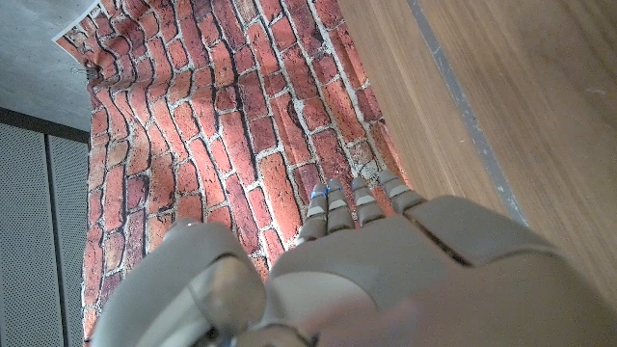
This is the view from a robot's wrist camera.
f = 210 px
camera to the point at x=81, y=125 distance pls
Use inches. 51 inches
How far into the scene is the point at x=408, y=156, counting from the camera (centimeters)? 43 centimeters
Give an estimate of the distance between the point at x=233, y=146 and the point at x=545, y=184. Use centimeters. 52 centimeters
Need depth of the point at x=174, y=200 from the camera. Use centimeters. 57 centimeters
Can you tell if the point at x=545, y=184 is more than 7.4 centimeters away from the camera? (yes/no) Yes
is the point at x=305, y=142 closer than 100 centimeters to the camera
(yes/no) Yes
